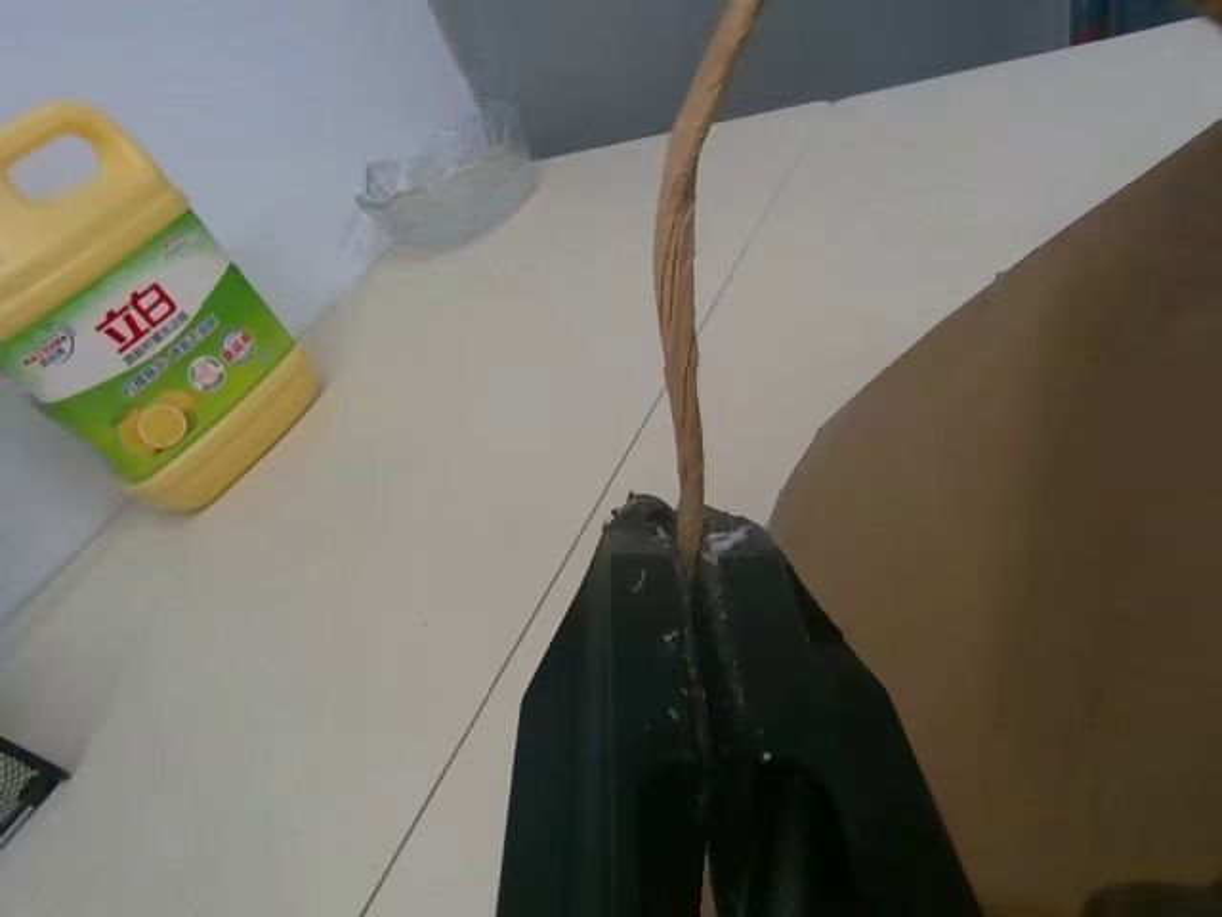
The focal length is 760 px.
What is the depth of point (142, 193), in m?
0.430
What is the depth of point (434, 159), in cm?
73.5
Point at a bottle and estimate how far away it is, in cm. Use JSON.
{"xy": [138, 339], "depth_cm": 43.1}
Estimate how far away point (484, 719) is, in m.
0.280
